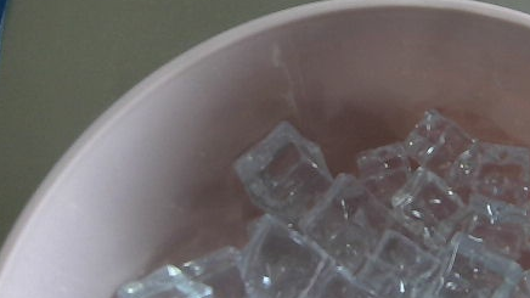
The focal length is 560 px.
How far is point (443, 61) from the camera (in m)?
0.17
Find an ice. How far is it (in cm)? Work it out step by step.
Location: (282, 173)
Opposite edges: (254, 202), (313, 144)
Size in pixels = sqrt((313 - 254)^2 + (202 - 144)^2) = 83 px
Real size ≈ 2.8 cm
Depth = focal length * real size / size in pixels = 560 * 2.8 / 83 = 18.9 cm
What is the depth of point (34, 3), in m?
0.25
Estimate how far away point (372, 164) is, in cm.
19.9
